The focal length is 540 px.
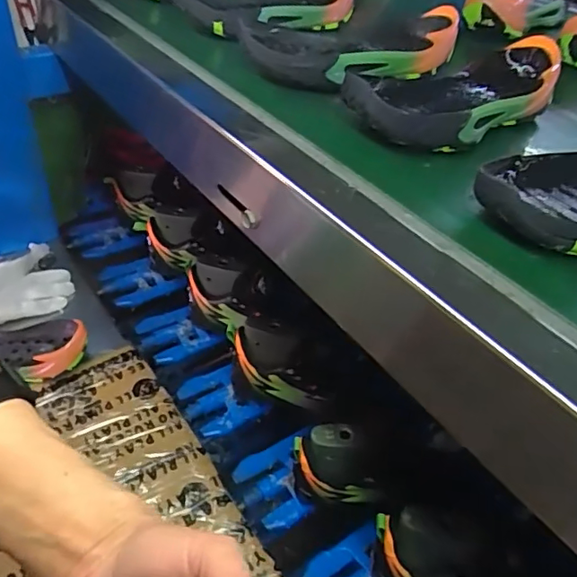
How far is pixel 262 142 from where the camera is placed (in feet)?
1.389

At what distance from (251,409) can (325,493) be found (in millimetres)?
170

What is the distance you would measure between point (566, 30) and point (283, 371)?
0.501 metres

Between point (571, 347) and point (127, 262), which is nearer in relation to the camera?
point (571, 347)

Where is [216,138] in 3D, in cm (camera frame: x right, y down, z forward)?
(-6.0, -12.5, 44.7)

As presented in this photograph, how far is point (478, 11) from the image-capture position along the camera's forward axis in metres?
0.657

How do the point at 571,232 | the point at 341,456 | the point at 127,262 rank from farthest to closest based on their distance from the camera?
1. the point at 127,262
2. the point at 341,456
3. the point at 571,232

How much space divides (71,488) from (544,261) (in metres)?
0.304

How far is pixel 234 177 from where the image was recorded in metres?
0.440

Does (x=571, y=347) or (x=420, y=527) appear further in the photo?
(x=420, y=527)

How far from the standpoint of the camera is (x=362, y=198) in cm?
36.9

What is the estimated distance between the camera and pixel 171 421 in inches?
25.80

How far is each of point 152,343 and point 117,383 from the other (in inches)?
4.23

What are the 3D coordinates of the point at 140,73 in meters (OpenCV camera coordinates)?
(-0.145, -0.211, 0.522)

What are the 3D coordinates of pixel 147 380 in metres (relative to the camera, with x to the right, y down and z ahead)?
(-0.183, 0.119, 0.698)

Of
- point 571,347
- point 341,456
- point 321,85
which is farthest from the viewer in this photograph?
point 341,456

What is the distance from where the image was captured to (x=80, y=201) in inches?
39.70

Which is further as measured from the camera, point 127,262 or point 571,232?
point 127,262

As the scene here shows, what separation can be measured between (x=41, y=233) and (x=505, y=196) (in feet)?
2.535

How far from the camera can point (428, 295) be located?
1.015 ft

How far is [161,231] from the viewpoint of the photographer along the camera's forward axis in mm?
852

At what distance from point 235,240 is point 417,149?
44.2 centimetres

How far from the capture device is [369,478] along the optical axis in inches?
23.11
